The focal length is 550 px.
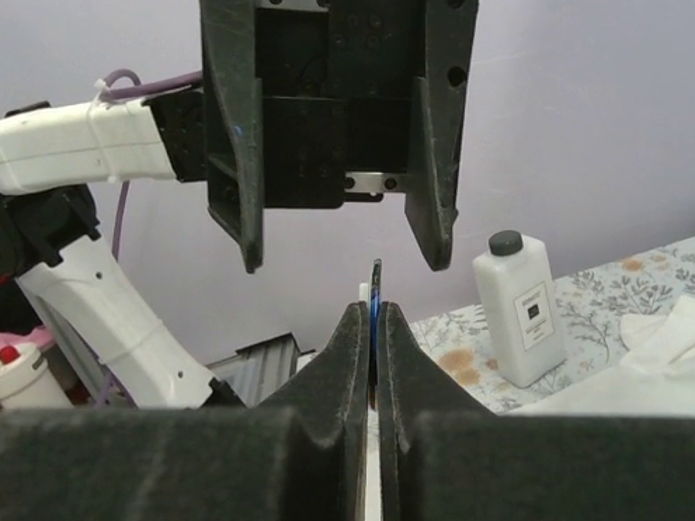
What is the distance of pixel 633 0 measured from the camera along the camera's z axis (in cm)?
70.7

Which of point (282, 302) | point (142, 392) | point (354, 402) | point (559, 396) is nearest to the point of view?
point (354, 402)

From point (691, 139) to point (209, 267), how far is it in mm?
751

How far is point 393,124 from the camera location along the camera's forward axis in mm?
243

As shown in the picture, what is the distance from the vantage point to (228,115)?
0.20 metres

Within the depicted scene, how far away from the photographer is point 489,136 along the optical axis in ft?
2.56

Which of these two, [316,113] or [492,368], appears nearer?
[316,113]

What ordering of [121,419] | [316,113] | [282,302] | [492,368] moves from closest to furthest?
[121,419]
[316,113]
[492,368]
[282,302]

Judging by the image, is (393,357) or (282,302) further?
(282,302)

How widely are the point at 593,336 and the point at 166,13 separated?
0.67 metres

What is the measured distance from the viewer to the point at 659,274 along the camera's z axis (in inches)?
28.85

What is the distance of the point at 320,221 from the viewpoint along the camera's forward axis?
829 millimetres

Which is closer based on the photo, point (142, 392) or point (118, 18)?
point (142, 392)

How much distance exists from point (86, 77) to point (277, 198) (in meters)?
0.61

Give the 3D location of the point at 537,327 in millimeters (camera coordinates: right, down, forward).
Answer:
(212, 75, 607)

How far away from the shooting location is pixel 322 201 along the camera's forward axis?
24.9cm

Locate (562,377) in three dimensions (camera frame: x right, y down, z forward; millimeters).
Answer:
(248, 135, 625)

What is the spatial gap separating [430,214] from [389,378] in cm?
10.7

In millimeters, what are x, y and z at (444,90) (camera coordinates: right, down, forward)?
(37, -65, 208)

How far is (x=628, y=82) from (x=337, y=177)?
68.3 cm

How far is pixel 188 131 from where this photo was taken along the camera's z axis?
0.35 m

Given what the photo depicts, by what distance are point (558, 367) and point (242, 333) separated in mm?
496

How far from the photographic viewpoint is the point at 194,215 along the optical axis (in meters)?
0.82
